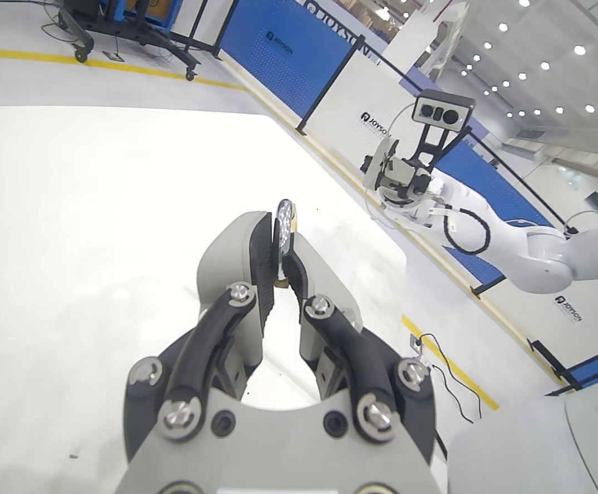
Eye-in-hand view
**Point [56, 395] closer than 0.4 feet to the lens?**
no

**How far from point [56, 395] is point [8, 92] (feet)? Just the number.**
5.4

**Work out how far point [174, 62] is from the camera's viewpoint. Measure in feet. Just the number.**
7.2

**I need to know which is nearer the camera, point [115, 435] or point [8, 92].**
point [115, 435]

